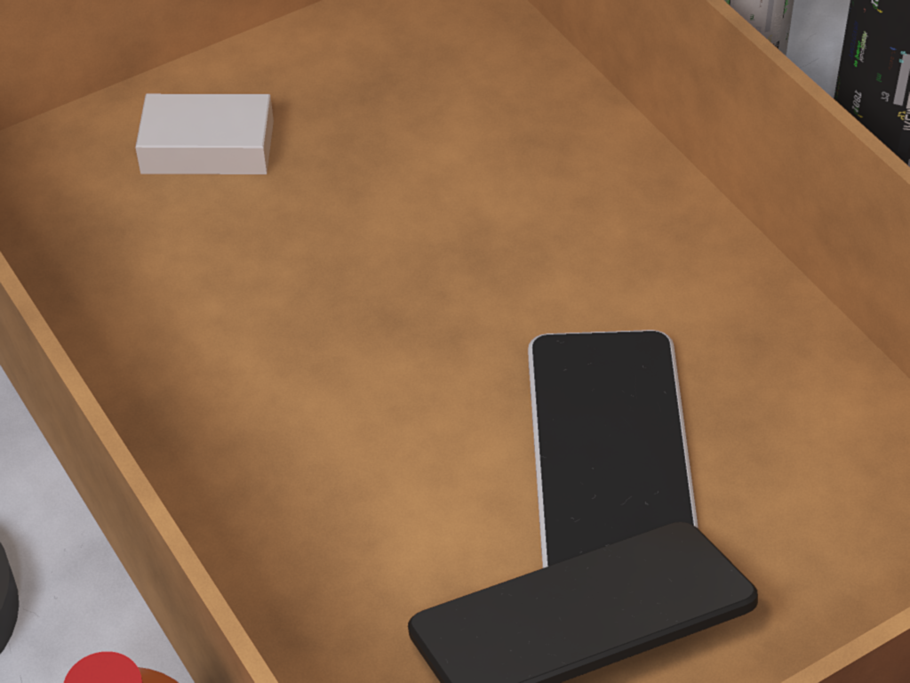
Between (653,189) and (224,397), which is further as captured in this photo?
(653,189)

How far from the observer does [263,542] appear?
95.0 centimetres

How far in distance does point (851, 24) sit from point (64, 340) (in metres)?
0.46

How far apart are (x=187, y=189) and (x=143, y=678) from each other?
1.313ft

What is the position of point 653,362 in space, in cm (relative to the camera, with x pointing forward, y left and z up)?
(100.8, -10.2, -1.1)

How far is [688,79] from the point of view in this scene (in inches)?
42.43

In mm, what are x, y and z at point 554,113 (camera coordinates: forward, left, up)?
(1143, -58, 133)

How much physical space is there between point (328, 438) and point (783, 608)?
0.793ft

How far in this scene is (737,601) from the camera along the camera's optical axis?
0.88m

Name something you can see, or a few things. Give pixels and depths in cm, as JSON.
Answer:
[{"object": "box", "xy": [205, 134], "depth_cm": 110.5}]

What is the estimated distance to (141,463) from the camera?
982 mm

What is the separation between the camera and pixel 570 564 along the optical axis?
0.91 metres

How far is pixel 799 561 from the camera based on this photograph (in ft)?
3.07

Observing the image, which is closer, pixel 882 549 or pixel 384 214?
pixel 882 549

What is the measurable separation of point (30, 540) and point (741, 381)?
14.45 inches

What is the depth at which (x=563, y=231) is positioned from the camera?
42.56 inches

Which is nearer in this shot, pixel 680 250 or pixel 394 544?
pixel 394 544

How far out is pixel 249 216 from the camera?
1.09 meters
